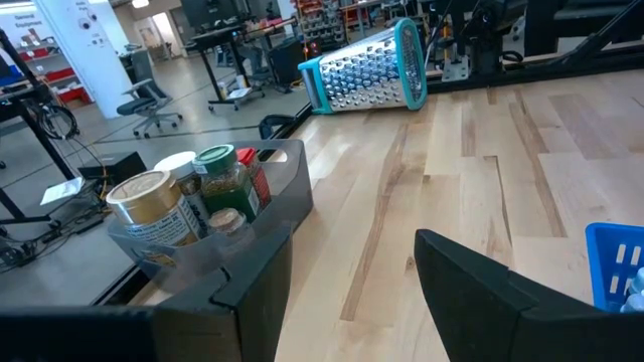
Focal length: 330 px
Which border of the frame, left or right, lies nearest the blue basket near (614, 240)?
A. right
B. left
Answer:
A
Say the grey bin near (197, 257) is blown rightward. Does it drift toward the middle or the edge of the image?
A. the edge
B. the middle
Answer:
B
